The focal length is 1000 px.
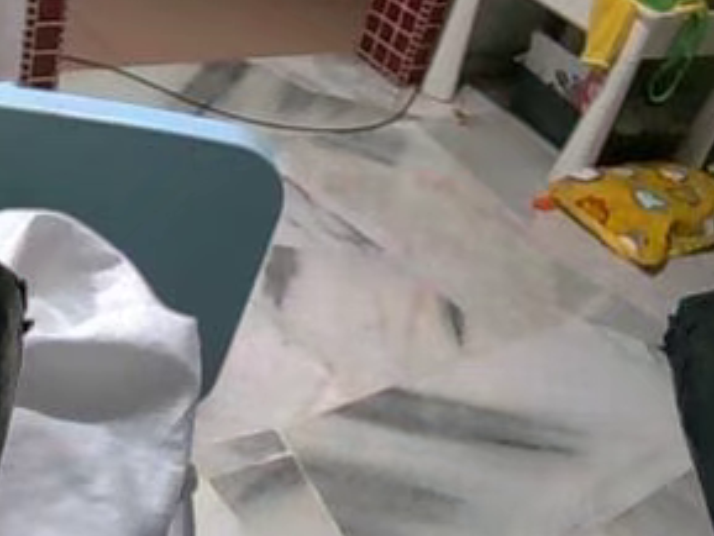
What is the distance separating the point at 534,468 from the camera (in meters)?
1.270

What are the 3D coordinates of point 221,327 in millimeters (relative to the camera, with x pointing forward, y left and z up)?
(567, 78, -34)

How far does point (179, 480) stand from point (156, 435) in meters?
0.017

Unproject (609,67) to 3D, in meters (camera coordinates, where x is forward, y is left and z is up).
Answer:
(1.744, -0.421, 0.338)

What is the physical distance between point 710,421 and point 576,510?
119.1cm

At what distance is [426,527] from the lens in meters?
1.141

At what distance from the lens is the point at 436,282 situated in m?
1.529

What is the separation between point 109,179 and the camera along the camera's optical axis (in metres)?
0.504

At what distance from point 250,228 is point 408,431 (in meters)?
0.764

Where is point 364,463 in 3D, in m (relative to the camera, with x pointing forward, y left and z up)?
(1.195, -0.006, -0.232)

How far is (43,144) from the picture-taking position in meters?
0.485

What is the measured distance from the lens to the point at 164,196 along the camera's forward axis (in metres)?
0.516

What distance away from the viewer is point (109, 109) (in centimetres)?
49.9

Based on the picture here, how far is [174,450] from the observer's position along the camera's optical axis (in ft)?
1.071

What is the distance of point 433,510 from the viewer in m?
1.164
